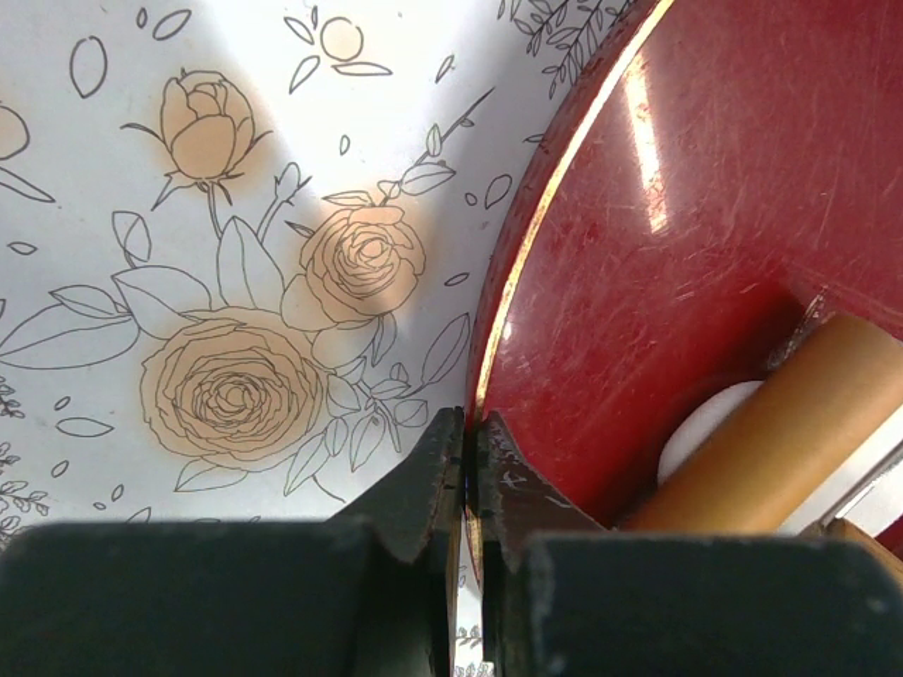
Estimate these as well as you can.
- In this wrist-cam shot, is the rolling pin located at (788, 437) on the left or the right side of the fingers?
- Right, no doubt.
